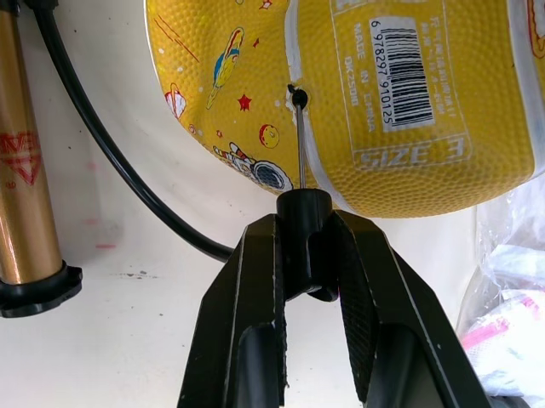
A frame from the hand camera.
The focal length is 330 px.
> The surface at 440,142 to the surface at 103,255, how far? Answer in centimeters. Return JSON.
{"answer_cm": 19.6}
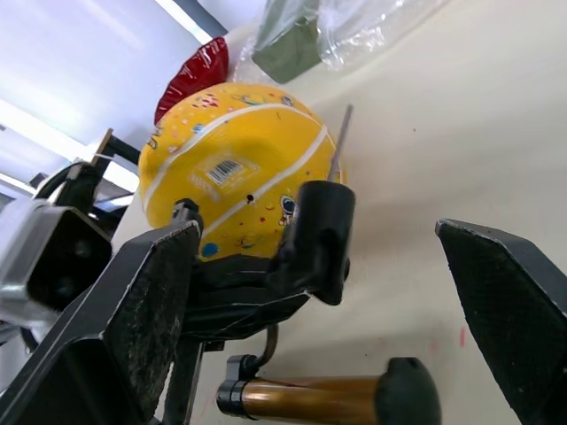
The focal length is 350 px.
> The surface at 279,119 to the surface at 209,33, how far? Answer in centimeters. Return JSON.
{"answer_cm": 86.2}
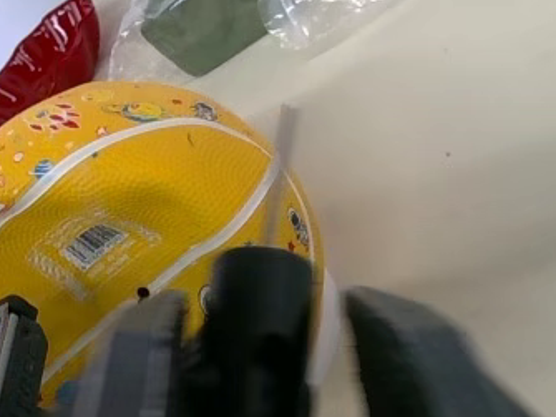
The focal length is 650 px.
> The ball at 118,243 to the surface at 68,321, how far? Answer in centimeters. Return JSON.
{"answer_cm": 4.3}
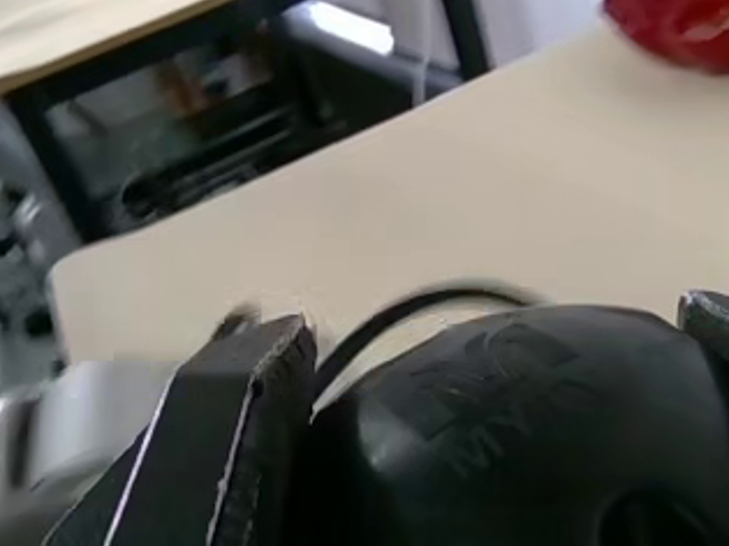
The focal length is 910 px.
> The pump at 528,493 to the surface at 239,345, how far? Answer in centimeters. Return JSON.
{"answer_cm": 3.1}
